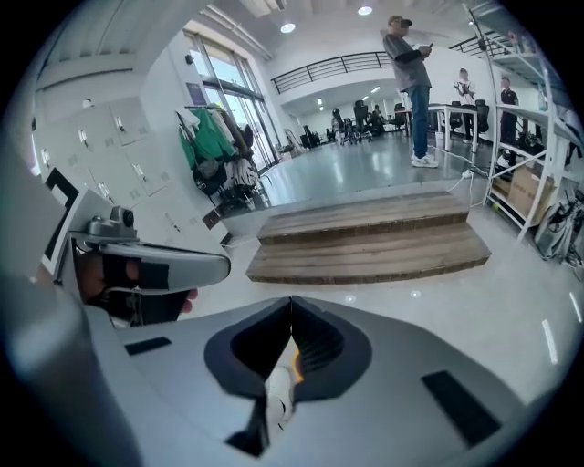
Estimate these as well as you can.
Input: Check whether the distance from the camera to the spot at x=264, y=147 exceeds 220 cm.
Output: yes
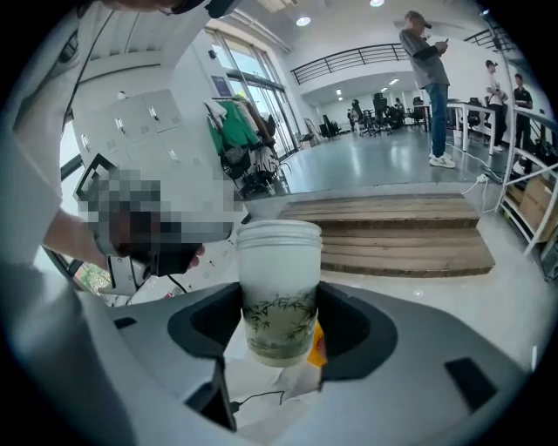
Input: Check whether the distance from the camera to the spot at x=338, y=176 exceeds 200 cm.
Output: no
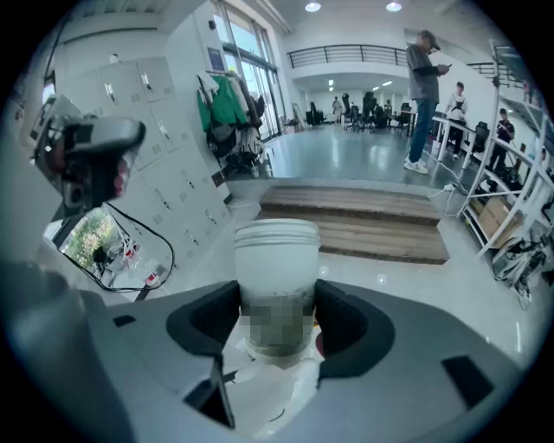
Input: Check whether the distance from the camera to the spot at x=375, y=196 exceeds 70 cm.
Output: yes
